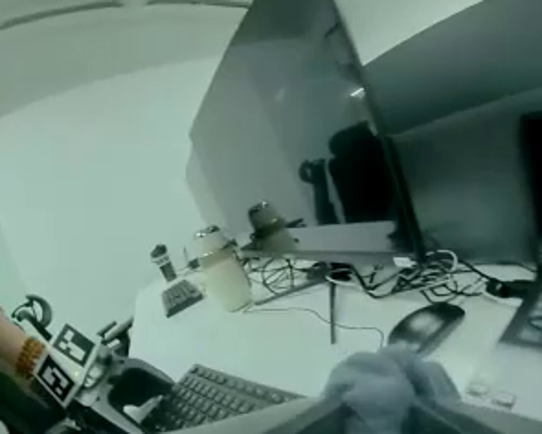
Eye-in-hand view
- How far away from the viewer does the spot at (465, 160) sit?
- The camera is 0.329 meters from the spot at (465, 160).
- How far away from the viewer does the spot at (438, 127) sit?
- The camera is 0.353 meters from the spot at (438, 127).
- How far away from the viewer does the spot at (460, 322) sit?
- The camera is 0.262 meters from the spot at (460, 322).
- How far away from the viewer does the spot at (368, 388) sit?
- The camera is 0.091 meters from the spot at (368, 388).
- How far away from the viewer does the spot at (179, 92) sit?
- The camera is 2.717 meters from the spot at (179, 92).
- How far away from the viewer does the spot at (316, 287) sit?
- The camera is 0.604 meters from the spot at (316, 287).
